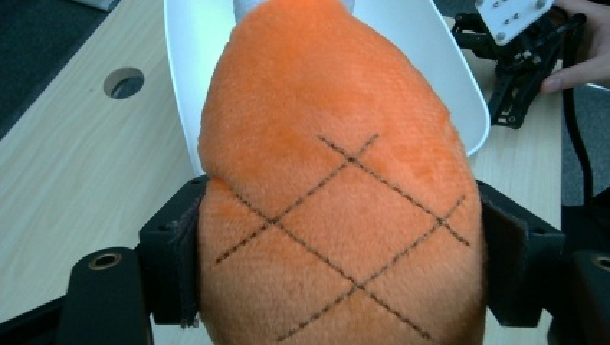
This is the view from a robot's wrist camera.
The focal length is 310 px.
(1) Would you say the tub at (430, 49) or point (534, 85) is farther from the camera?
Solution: It's point (534, 85).
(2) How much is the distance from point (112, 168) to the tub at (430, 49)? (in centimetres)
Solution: Around 33.0 centimetres, point to point.
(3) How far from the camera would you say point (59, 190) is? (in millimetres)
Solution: The depth is 323 millimetres.
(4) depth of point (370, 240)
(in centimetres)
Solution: 6.3 centimetres or so.
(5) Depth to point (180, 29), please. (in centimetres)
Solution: Approximately 24.2 centimetres.
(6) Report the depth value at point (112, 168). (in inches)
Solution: The depth is 13.1 inches.
